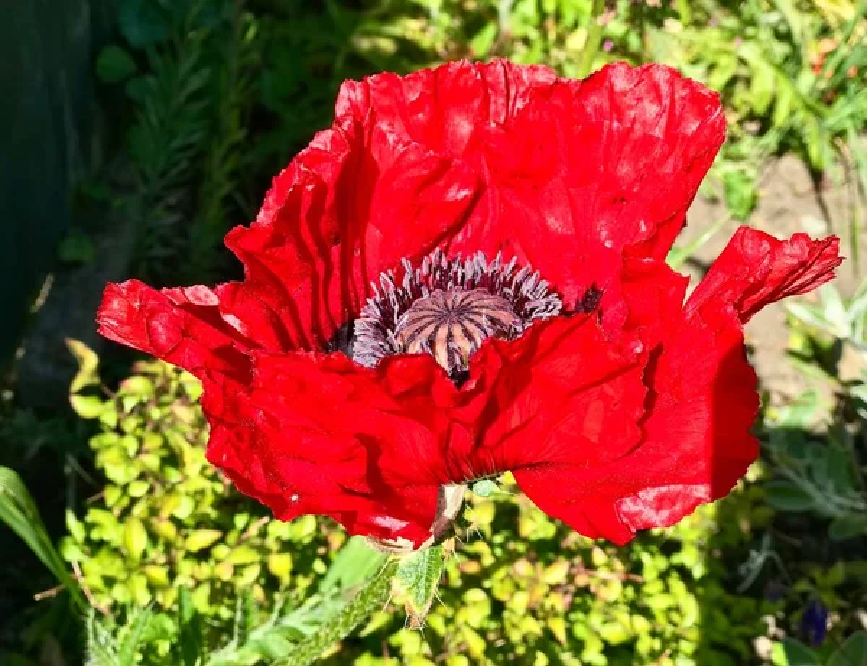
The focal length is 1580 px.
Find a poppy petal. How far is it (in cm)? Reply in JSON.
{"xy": [557, 156], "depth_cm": 32.5}
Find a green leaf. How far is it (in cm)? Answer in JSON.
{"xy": [421, 582], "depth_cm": 29.8}
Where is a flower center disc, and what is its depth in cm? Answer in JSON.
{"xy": [447, 311], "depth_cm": 32.0}
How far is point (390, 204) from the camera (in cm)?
32.8
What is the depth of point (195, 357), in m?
0.285
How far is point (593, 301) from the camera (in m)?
0.336
